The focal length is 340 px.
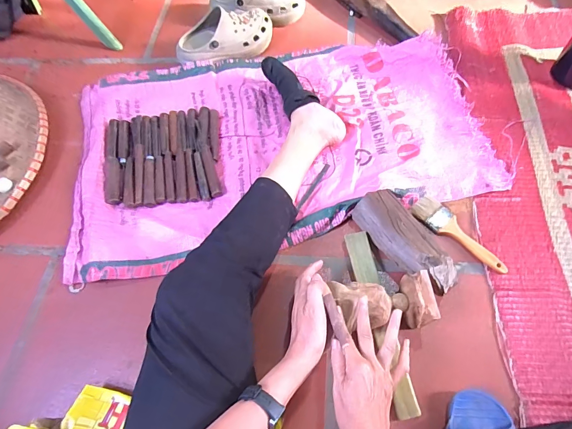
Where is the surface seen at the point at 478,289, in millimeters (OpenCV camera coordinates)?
(315, 123, 531)

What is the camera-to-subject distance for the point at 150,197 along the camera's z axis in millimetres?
668

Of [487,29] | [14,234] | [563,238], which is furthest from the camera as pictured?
[487,29]

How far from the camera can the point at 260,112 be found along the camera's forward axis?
2.477ft

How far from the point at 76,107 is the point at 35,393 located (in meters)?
0.614

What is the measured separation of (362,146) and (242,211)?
30.8cm

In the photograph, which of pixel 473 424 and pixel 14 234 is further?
pixel 14 234

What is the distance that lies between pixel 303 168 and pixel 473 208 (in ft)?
1.043

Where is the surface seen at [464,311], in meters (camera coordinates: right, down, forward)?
(0.287, 0.156, 0.522)

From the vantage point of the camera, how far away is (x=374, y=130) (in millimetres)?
697

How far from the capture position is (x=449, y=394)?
46.2 cm

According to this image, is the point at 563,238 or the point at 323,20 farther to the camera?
the point at 323,20

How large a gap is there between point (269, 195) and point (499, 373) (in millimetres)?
435

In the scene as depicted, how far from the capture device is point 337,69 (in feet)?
2.603

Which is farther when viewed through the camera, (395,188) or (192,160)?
(192,160)

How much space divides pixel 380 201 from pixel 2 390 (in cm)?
67.1

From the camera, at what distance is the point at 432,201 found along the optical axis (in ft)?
1.970

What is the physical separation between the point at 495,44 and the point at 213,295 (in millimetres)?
848

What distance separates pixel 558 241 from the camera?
1.801 feet

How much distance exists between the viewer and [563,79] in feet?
2.313

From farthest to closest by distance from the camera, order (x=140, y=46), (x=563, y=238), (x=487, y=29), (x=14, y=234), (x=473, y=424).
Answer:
1. (x=140, y=46)
2. (x=487, y=29)
3. (x=14, y=234)
4. (x=563, y=238)
5. (x=473, y=424)

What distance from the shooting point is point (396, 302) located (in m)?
0.482

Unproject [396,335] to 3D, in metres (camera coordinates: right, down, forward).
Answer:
(0.145, 0.159, 0.431)
